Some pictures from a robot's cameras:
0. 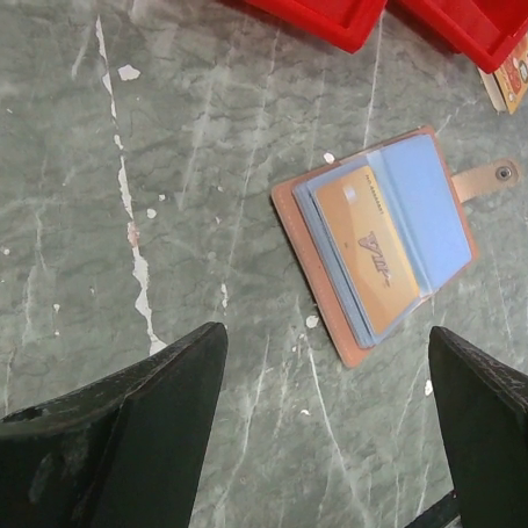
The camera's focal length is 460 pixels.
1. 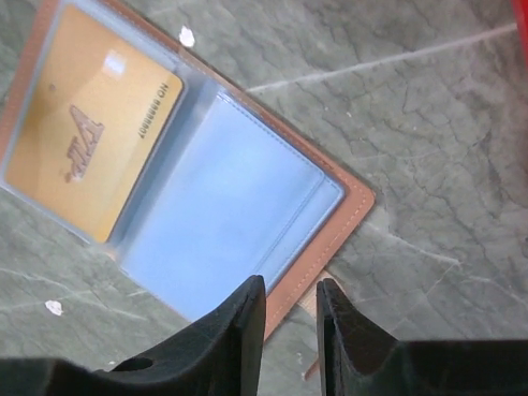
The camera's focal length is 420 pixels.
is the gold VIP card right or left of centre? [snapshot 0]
Right.

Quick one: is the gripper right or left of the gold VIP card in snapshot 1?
Right.

